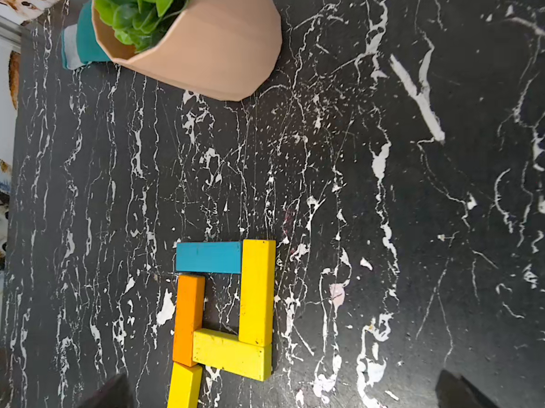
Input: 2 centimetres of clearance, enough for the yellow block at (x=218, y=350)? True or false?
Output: False.
